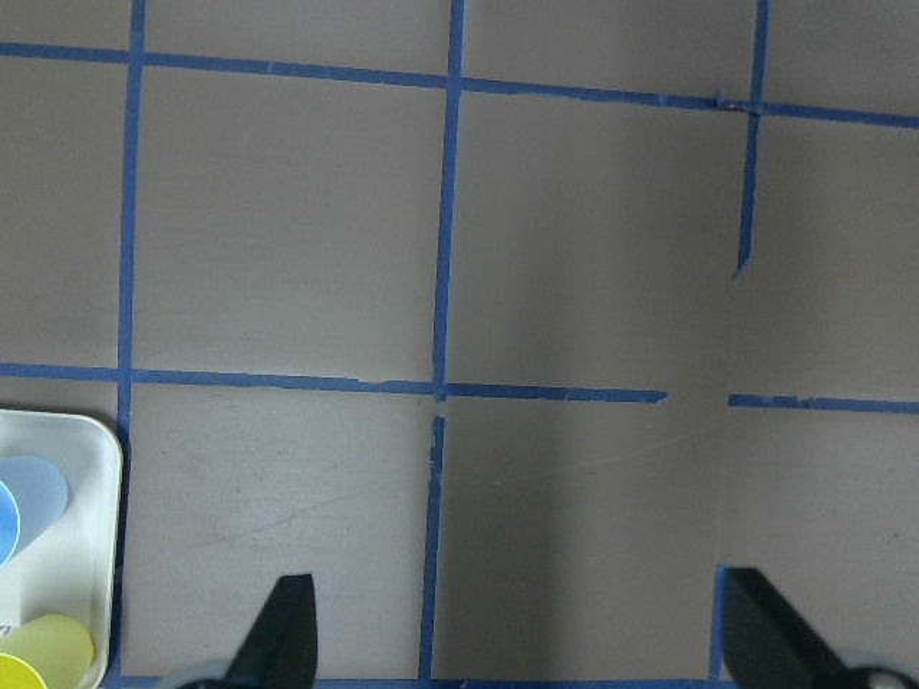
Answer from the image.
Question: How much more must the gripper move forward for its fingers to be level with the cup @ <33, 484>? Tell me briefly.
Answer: Around 28.9 cm to go.

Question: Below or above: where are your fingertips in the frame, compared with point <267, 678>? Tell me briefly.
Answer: The fingertips appear above point <267, 678> in the frame.

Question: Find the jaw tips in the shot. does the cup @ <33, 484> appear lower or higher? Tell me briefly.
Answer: In the shot, the cup @ <33, 484> appears higher than the jaw tips.

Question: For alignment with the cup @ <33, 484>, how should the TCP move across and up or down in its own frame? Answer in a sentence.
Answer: Move 31.1 cm to the left and 7.1 cm down.

